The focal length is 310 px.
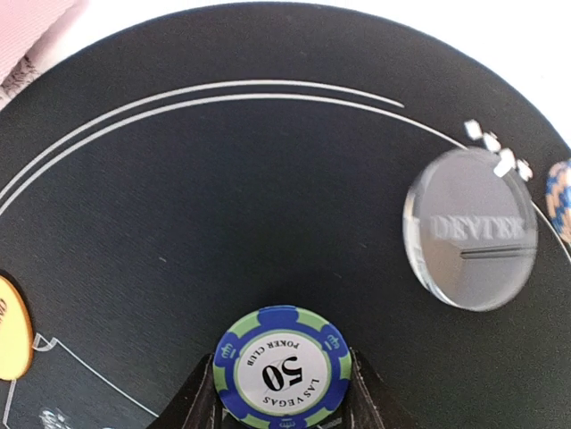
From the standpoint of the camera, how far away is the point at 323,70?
11.1 cm

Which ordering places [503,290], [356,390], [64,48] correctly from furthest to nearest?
[64,48] > [503,290] > [356,390]

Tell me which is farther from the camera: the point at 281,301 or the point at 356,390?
the point at 281,301

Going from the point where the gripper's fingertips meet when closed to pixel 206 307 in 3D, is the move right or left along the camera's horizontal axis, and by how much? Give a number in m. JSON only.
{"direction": "left", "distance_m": 0.025}

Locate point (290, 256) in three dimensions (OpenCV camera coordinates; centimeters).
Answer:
(0.4, 1.4, 10.0)

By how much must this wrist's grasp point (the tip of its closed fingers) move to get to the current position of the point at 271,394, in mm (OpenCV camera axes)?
(-3, 0, -16)

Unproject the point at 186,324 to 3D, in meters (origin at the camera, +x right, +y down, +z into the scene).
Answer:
(-0.031, 0.038, 0.096)

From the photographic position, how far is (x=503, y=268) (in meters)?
0.094

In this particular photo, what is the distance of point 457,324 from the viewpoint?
0.321 ft

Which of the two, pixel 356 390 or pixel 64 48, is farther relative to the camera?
pixel 64 48

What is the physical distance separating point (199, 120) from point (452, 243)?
101 mm

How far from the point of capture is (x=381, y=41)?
11.5cm

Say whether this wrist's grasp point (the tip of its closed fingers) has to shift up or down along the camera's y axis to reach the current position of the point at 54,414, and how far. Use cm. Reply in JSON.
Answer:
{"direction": "down", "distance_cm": 3.5}

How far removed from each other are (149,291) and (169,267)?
0.011 metres

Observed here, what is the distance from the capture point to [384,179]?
10.5cm

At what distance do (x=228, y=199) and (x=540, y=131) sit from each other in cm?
15.3

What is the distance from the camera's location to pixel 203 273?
99mm

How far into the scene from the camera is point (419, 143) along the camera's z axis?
0.108m

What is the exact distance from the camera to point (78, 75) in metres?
0.110

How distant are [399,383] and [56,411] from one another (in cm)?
14.0

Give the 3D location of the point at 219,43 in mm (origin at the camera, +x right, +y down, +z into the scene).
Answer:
(-24, -69, 112)

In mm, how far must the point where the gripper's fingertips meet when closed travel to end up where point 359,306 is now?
34

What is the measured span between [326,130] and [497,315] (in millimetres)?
101

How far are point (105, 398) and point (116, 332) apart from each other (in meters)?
0.030

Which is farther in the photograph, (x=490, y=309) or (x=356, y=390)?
(x=490, y=309)

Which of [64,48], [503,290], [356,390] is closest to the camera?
[356,390]

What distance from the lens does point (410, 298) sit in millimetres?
99
